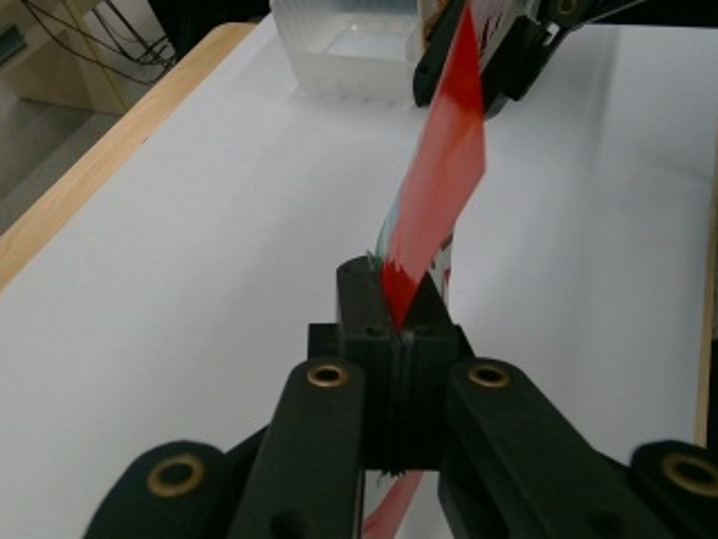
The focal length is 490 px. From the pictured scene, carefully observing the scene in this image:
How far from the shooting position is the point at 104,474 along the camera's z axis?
29.1cm

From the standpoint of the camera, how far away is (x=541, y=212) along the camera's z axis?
36.6 centimetres

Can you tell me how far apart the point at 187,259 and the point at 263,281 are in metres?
0.074

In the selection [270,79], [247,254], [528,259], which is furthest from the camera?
[270,79]

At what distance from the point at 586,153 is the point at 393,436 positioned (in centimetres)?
37.6

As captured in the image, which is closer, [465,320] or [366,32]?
[465,320]

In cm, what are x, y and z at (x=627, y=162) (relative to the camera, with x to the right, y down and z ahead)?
(20.5, -8.2, 38.6)

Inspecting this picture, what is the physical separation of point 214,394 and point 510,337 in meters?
0.193

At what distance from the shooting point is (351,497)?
5.2cm

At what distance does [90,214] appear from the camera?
434mm

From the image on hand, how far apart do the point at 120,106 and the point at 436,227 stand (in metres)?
1.805

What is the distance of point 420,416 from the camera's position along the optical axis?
86 millimetres

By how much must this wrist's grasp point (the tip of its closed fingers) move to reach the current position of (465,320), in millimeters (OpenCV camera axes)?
(66, 25, 207)

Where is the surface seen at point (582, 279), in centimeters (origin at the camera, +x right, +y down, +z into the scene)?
(14.6, 0.7, 32.9)

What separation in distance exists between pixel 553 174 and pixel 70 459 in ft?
1.307

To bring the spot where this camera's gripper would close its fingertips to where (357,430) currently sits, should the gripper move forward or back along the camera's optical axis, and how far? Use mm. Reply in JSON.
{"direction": "back", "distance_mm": 51}

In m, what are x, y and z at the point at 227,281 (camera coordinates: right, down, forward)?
(-0.101, 0.009, 0.367)

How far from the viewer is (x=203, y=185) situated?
0.438m

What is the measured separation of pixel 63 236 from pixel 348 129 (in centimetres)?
27.8

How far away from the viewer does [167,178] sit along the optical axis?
0.450 meters

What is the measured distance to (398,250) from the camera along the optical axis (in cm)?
11.1

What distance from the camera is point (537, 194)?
1.240ft

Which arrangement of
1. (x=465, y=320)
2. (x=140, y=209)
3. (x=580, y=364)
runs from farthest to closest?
(x=140, y=209)
(x=465, y=320)
(x=580, y=364)

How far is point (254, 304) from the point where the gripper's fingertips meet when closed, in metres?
0.251

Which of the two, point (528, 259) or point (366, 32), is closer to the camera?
point (528, 259)

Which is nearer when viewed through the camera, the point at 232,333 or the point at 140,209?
the point at 232,333

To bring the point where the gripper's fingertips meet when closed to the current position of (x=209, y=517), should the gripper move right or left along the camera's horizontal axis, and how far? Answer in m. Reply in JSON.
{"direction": "left", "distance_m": 0.019}
